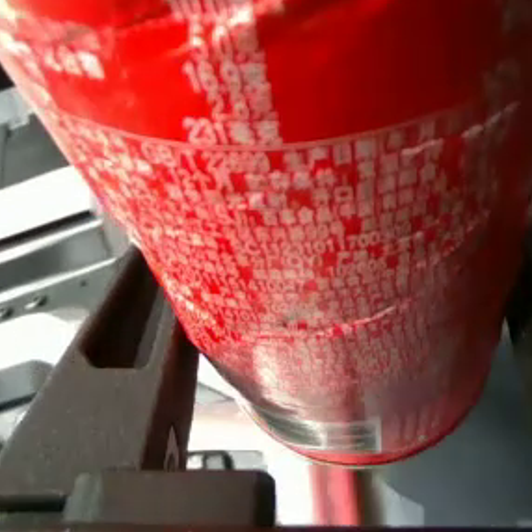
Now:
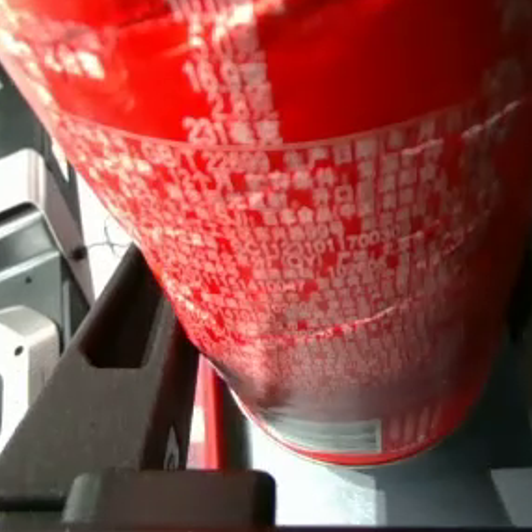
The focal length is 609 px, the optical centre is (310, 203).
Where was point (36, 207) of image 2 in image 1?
[95, 216]
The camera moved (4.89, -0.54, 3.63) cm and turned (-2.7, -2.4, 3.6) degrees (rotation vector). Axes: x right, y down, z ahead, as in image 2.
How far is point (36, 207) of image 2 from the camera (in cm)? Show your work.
Same point in image 1: (95, 216)
Lens distortion: small
With the camera's turn undone = (95, 216) rotated by (2.7, 2.4, -3.6) degrees = (124, 200)
Parallax in x = 124 - 36 = 88 px
Pixels from centre = 124 - 310 = -186 px
Depth = (focal length × move right - pixels from centre × move ahead) / parallax = (609 × 4.89 - (-186) × 3.63) / 88 = (2978.01 - (-675.18)) / 88 = 3653.19 / 88 = 41.5 cm
